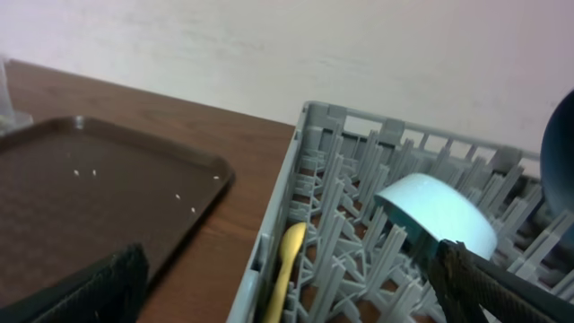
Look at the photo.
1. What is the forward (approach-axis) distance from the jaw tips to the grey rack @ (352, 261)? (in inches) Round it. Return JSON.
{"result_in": 6}
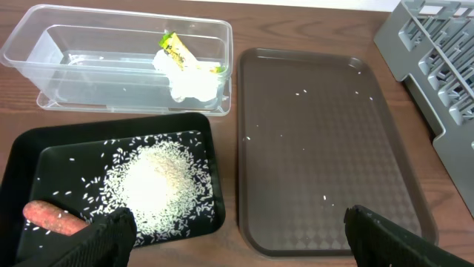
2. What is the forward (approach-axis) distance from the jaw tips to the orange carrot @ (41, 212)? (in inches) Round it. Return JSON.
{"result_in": 6}
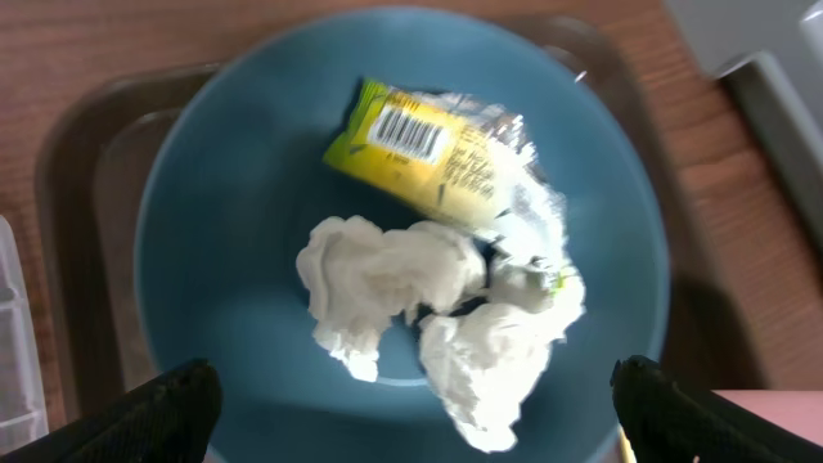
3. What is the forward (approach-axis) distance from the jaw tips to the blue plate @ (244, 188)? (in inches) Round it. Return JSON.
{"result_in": 4}
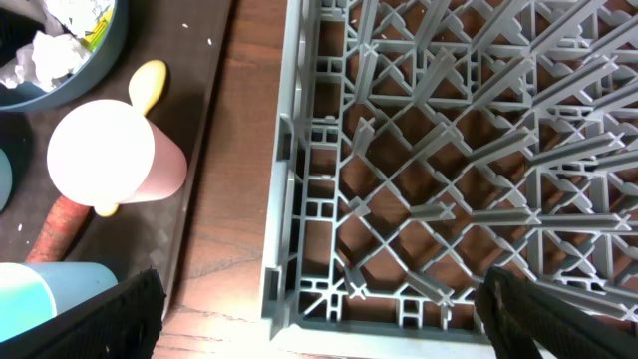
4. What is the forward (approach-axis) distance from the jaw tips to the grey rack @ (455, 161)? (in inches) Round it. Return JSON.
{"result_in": 8}
